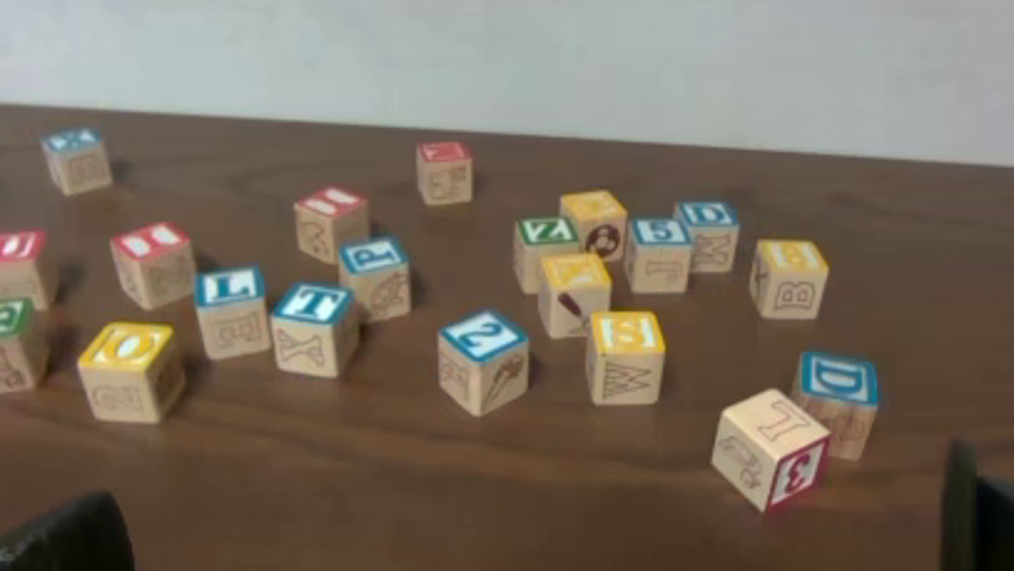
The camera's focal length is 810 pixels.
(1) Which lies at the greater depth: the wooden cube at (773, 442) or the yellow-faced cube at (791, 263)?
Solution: The yellow-faced cube.
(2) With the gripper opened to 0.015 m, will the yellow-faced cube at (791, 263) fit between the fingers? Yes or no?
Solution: No.
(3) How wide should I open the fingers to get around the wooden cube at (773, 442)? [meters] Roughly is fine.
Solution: About 0.05 m.
